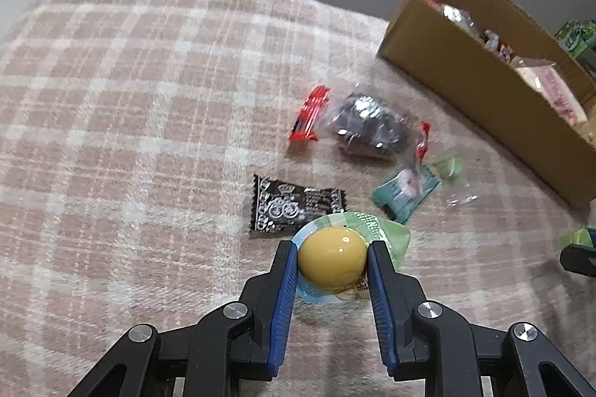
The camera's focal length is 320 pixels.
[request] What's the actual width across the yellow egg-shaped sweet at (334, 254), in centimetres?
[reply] That'd be about 2.5 centimetres.
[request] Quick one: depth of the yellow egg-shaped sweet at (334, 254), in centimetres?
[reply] The camera is 11.0 centimetres from the yellow egg-shaped sweet at (334, 254).
